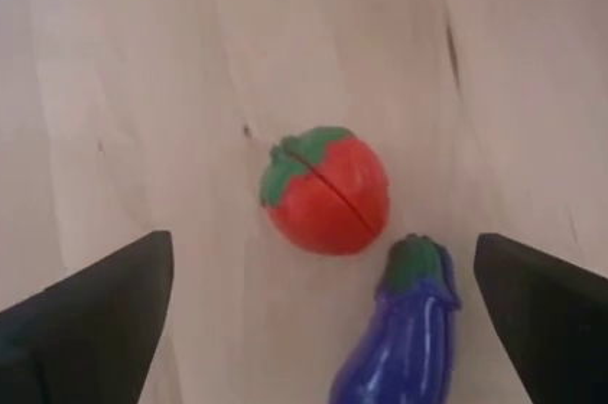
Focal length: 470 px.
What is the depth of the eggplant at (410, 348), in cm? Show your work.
True span: about 2.8 cm
Edge pixels: (367, 330), (450, 366)
Span in the image = sqrt((450 - 367)^2 + (366 - 330)^2) = 90 px
Distance = focal length * true span / span in the image = 470 * 2.8 / 90 = 14.6 cm
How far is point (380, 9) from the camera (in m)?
0.188
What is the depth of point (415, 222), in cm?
17.7
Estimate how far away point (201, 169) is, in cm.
19.8
